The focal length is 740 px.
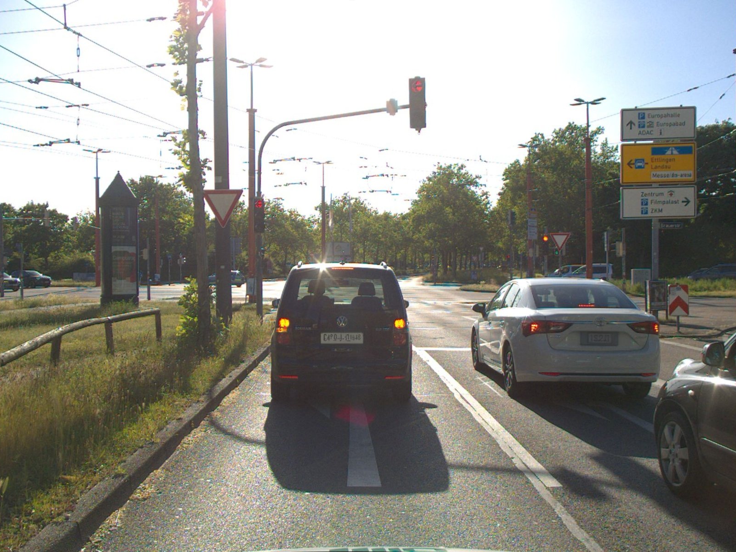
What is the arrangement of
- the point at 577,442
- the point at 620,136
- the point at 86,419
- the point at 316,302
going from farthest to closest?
the point at 620,136 > the point at 316,302 > the point at 577,442 > the point at 86,419

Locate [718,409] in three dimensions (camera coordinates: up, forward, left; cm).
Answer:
(-82, 488, -227)

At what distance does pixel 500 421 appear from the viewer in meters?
7.81

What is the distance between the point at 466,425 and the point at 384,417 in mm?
884

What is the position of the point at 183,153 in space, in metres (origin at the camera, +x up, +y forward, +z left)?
(2.01, 12.65, 3.16)

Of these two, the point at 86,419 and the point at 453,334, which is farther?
the point at 453,334

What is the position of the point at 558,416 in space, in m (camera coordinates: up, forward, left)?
(-1.49, 8.35, -2.12)

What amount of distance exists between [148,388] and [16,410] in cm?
263

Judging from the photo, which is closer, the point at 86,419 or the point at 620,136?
the point at 86,419

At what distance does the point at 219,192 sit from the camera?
48.8 feet

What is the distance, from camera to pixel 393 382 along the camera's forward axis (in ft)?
28.3

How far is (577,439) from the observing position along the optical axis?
23.2 ft

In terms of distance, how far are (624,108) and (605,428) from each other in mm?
17684

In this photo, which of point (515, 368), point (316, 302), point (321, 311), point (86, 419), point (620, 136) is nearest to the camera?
point (86, 419)

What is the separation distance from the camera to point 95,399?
280 inches

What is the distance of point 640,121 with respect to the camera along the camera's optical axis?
75.7 ft

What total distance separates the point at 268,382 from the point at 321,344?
229 cm

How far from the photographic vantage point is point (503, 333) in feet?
33.3

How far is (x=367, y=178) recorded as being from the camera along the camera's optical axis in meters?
31.1

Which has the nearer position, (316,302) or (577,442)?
(577,442)

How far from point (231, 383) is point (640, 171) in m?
17.6

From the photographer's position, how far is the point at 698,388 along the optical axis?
5.17 metres

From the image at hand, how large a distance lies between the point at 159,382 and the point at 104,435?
2.63 m
